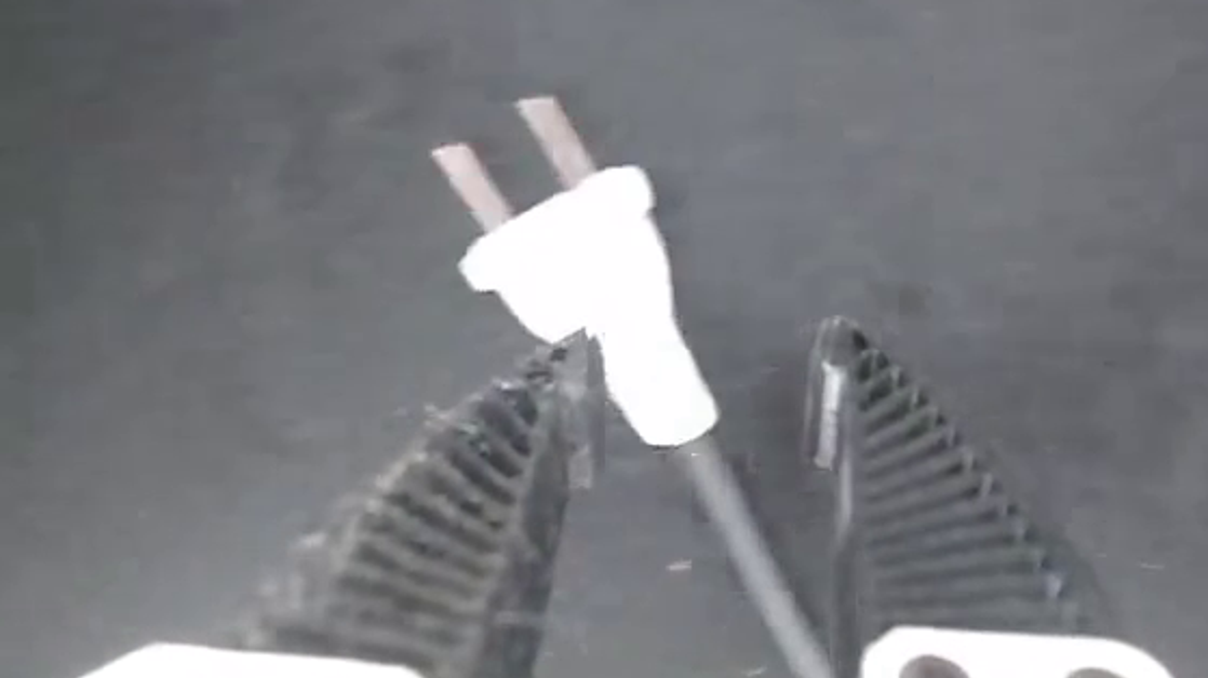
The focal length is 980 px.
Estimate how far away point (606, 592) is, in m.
0.154
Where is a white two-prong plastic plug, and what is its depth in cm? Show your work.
Position in the image: (578, 262)
Edge pixels: (504, 301), (665, 253)
Span in the image = sqrt((665 - 504)**2 + (301 - 253)**2) = 168 px
Physical span ~ 2.3 cm
Distance = focal length * physical span / span in the image = 980 * 2.3 / 168 = 13.4 cm
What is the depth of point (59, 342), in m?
0.137
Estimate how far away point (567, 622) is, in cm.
15.5
